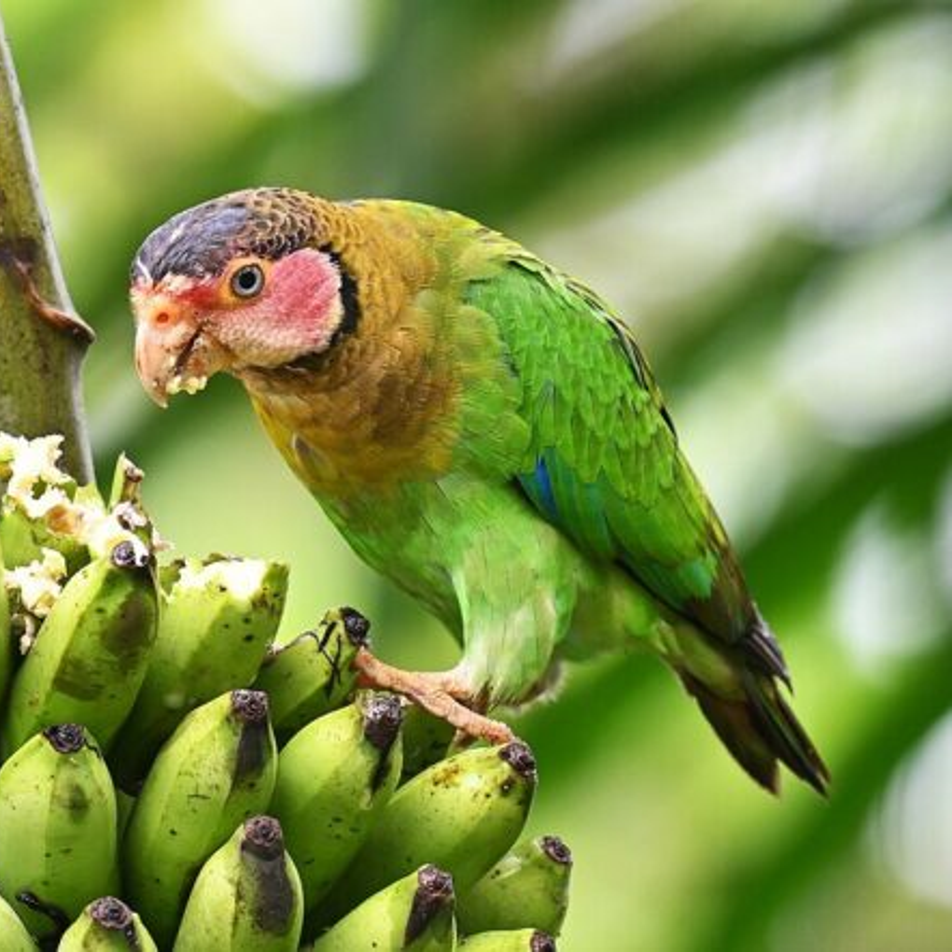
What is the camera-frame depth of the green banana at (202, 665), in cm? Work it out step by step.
Edges: (215, 556), (134, 790)
True span across the view ≈ 5.5 cm
Span in the image = √((215 − 134)² + (790 − 556)²) = 248 px
Focal length ≈ 19890 px
Depth = focal length × true span ÷ span in the image = 19890 × 5.5 ÷ 248 = 441.1 cm
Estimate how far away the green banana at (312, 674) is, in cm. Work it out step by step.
Edges: (267, 699), (370, 626)
True span across the view ≈ 2.8 cm
Span in the image = √((370 − 267)² + (699 − 626)²) = 126 px
Depth = focal length × true span ÷ span in the image = 19890 × 2.8 ÷ 126 = 442.0 cm
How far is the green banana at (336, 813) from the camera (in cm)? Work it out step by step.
Edges: (403, 702), (301, 881)
True span across the view ≈ 4.6 cm
Span in the image = √((403 − 301)² + (881 − 702)²) = 206 px
Depth = focal length × true span ÷ span in the image = 19890 × 4.6 ÷ 206 = 444.1 cm
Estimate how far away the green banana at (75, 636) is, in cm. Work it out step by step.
Edges: (135, 538), (3, 758)
True span across the view ≈ 5.7 cm
Span in the image = √((135 − 3)² + (758 − 538)²) = 257 px
Depth = focal length × true span ÷ span in the image = 19890 × 5.7 ÷ 257 = 441.1 cm
